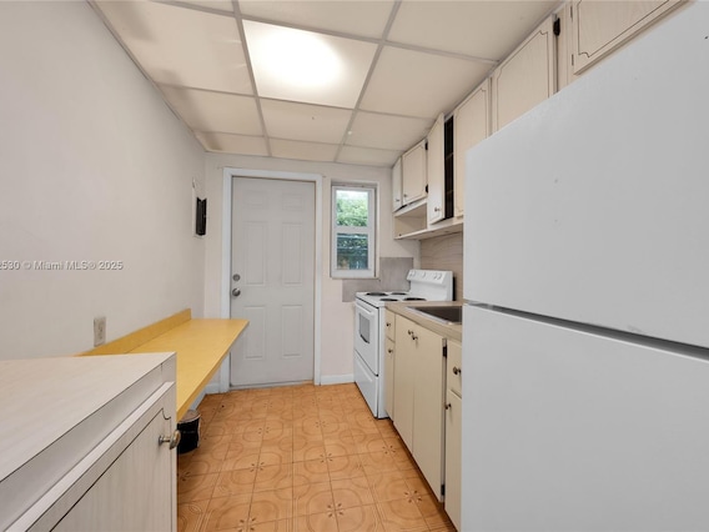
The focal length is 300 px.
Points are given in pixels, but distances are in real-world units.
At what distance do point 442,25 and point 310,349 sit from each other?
2691 millimetres

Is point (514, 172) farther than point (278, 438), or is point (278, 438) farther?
point (278, 438)

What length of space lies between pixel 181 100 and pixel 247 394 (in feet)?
7.87

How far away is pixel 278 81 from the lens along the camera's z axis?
5.51ft

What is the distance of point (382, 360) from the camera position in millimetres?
2258

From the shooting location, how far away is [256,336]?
2.93 m

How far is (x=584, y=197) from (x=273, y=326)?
2.82 metres

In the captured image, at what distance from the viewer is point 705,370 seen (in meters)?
0.36

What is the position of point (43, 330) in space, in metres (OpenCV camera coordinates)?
(-1.03, 0.21, 1.02)

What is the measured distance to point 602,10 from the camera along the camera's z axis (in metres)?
0.97

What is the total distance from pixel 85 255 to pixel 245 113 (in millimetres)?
1339

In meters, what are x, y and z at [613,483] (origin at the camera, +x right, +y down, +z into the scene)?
(0.41, 0.34, 0.46)

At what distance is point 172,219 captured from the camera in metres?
2.04

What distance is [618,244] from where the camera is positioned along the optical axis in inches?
17.9

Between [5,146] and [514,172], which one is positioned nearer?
[514,172]

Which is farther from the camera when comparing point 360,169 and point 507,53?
point 360,169

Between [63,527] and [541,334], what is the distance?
81cm

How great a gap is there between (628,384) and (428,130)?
2129mm

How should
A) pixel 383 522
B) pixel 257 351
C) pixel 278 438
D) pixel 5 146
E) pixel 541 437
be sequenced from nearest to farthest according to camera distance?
pixel 541 437 → pixel 5 146 → pixel 383 522 → pixel 278 438 → pixel 257 351

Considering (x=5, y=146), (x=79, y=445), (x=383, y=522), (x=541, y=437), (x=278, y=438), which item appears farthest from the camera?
(x=278, y=438)

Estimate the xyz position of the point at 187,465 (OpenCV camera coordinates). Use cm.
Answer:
(-98, 117, 177)

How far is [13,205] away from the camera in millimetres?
908

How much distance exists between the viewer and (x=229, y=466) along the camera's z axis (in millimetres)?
1771
